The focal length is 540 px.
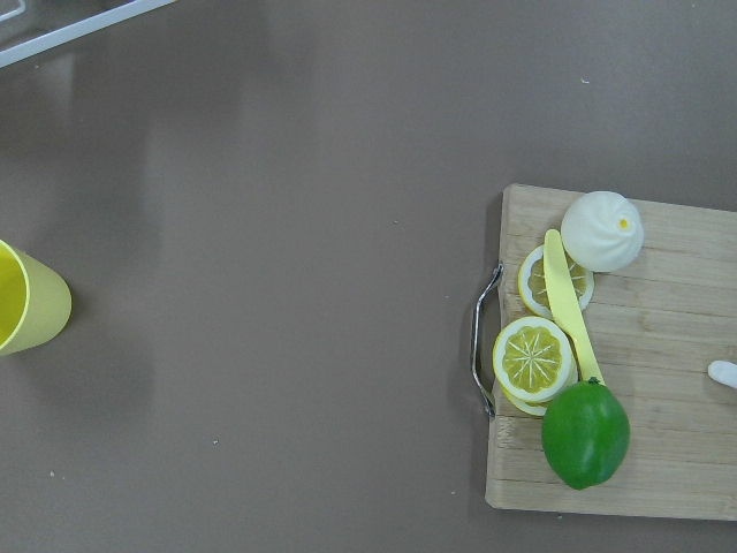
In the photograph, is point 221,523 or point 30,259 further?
point 221,523

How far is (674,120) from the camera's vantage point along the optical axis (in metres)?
0.445

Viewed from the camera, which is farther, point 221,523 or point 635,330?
point 635,330

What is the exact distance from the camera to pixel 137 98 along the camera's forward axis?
39.5 cm

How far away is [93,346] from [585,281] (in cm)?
35.6

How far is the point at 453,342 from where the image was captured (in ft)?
1.319

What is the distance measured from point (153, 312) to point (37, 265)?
7.9cm

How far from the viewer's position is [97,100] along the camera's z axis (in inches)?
15.39

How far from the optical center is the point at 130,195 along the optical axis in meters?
0.386

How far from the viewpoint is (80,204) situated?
0.381 metres

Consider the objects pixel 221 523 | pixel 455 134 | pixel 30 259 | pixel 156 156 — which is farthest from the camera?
pixel 455 134

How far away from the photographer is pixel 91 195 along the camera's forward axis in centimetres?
38.3

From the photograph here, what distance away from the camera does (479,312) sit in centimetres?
40.0

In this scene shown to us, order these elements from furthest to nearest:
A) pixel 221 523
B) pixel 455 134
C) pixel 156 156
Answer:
1. pixel 455 134
2. pixel 156 156
3. pixel 221 523

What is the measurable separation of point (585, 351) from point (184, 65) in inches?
14.34

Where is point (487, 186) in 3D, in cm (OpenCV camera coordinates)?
(9.3, -7.3, 41.9)

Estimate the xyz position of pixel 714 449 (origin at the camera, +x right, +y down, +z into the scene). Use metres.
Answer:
(0.259, 0.128, 0.400)

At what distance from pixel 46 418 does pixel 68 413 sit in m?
0.014

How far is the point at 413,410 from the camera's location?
39.3 cm

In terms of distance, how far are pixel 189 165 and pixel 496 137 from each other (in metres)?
0.237

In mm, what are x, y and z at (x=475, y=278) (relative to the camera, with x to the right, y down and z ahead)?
(81, -1, 410)

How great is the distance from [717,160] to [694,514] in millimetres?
282

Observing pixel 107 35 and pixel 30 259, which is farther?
pixel 107 35
